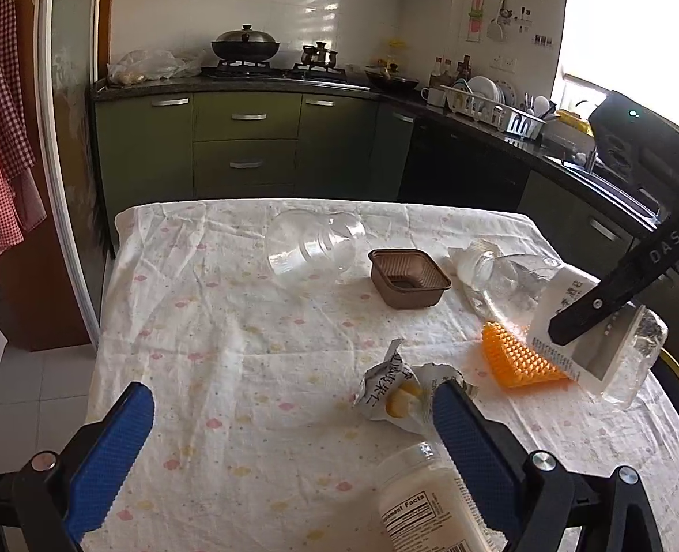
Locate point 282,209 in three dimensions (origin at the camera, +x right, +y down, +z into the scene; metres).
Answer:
(-0.064, -0.076, 0.395)

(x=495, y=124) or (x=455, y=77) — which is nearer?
(x=495, y=124)

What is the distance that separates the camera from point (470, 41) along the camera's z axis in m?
1.507

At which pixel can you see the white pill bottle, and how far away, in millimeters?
[435,522], 128 millimeters

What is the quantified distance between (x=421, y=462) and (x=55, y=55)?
1.128 m

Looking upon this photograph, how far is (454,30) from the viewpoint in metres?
1.516

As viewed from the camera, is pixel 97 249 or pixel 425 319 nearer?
pixel 425 319

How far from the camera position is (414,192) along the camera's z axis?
1.457 metres

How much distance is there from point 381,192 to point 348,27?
1.044 meters

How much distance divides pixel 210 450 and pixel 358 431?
9.2 cm

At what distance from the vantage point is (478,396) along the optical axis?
0.249 m

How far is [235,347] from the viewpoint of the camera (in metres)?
0.246

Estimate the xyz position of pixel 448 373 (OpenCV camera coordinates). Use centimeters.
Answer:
(7.4, 6.3, 22.1)

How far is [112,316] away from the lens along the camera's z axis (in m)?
0.241

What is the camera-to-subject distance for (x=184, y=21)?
4.260 ft

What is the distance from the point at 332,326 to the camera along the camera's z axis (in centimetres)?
28.4

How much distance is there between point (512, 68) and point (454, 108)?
41.6 centimetres

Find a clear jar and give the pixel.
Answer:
(314,251)
